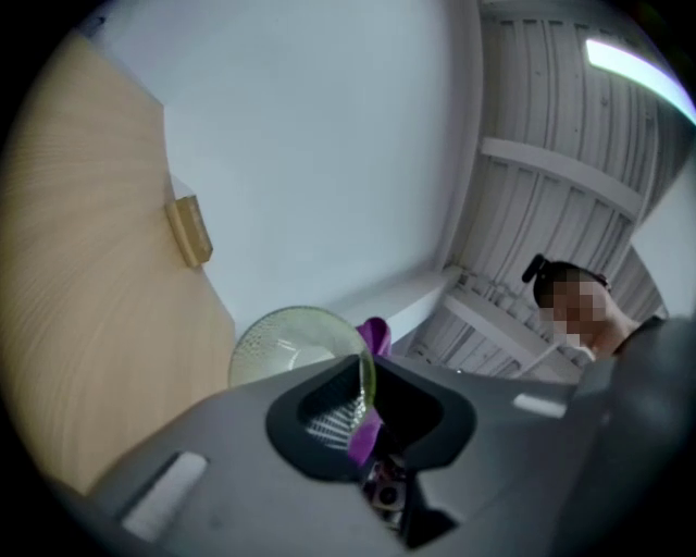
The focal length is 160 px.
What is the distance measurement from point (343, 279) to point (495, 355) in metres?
2.089

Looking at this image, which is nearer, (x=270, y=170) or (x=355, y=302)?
(x=270, y=170)

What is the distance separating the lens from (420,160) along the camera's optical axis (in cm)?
83.3

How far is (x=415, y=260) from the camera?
53.84 inches

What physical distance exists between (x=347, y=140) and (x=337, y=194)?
240 mm

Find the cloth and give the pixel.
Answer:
[374, 335]

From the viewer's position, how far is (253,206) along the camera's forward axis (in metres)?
0.539

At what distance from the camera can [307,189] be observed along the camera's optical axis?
619 mm

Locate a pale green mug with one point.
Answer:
(300, 349)

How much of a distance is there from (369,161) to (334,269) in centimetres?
59.2

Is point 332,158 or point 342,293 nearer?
point 332,158

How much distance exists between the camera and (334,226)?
2.567 ft

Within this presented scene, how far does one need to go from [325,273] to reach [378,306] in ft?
1.679

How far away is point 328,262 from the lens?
2.888ft

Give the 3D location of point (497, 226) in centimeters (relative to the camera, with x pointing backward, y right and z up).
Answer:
(-120.0, 131.4, 44.6)

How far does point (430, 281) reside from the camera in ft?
4.797

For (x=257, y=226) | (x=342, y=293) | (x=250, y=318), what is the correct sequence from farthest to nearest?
(x=342, y=293) > (x=250, y=318) > (x=257, y=226)

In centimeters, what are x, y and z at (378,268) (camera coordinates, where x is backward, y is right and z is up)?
(-114.3, 16.6, 4.7)

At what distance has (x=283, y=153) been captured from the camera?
0.494 m
